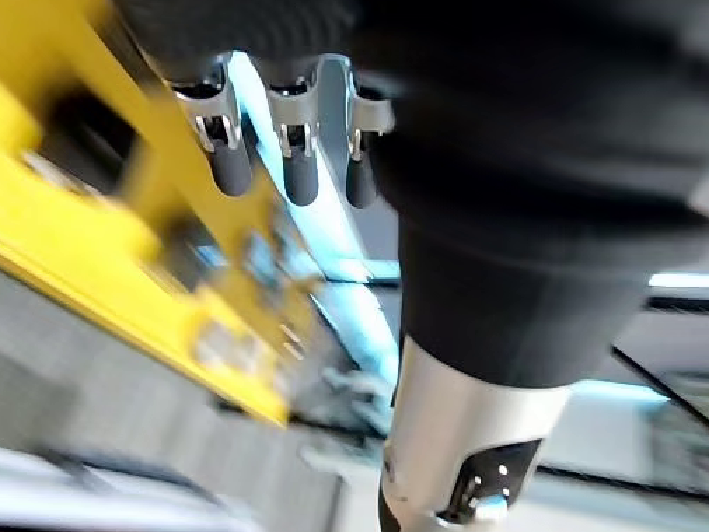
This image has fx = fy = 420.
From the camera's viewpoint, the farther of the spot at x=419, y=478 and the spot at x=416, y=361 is the spot at x=419, y=478.
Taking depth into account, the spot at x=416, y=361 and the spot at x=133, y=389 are 845 mm apart.
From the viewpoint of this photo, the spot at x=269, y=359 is 859 mm away.
